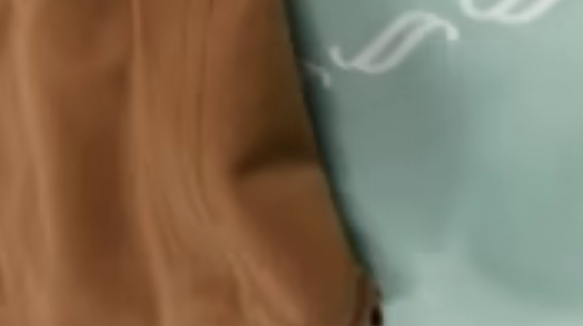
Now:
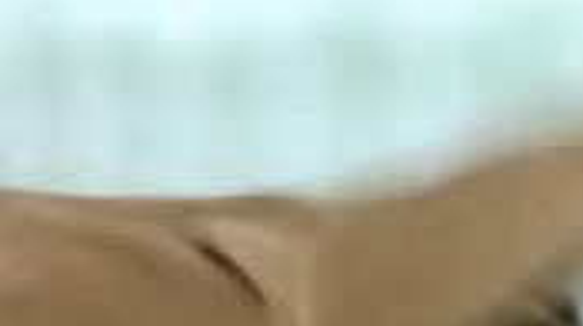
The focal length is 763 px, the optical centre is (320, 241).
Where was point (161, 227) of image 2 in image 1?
out of view
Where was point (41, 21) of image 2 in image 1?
out of view
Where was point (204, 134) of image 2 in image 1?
out of view
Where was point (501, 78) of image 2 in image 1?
out of view
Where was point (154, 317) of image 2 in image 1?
out of view
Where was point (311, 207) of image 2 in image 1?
out of view
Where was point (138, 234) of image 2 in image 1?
out of view
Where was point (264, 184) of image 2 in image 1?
out of view
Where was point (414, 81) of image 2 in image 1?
out of view
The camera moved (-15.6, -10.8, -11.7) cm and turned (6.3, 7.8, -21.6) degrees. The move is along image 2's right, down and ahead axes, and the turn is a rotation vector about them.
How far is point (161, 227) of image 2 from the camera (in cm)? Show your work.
In image 1: out of view, so can't triangulate
Depth by eye: about 42.9 cm
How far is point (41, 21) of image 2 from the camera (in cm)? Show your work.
In image 1: out of view, so can't triangulate
Depth by eye: about 48.1 cm
